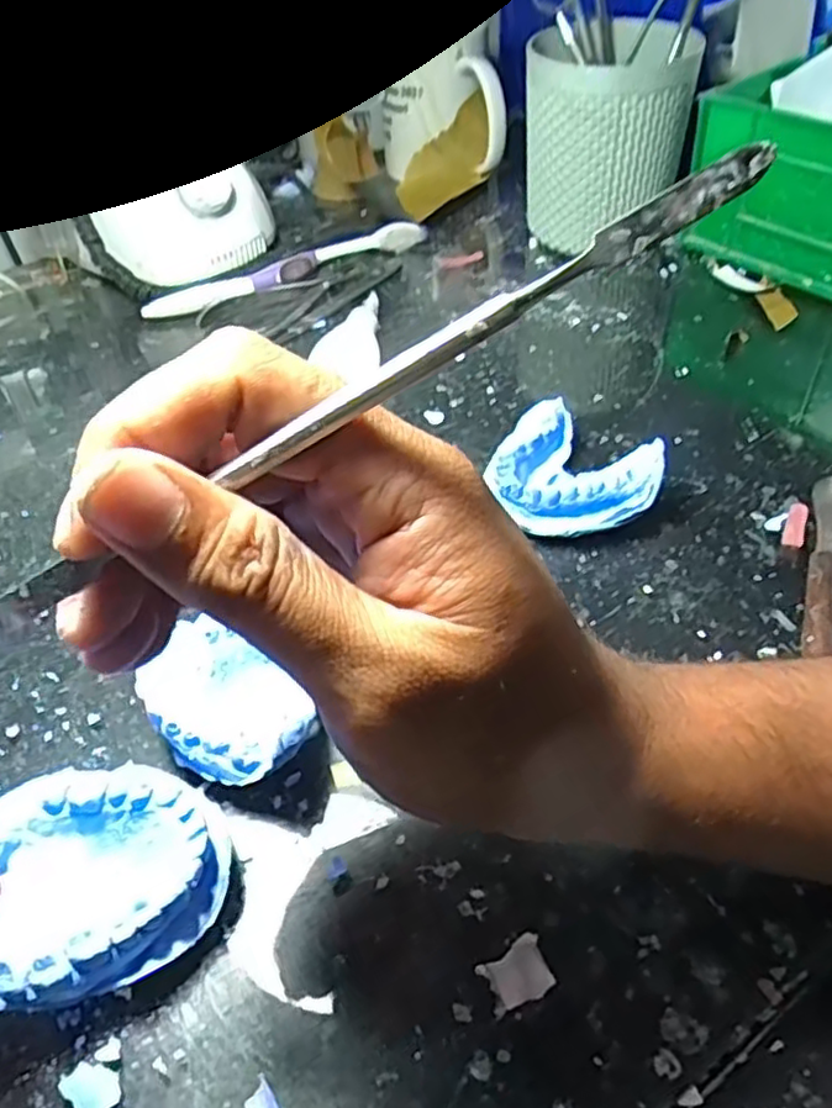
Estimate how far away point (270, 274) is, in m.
0.496
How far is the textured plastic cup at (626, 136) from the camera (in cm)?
48.9
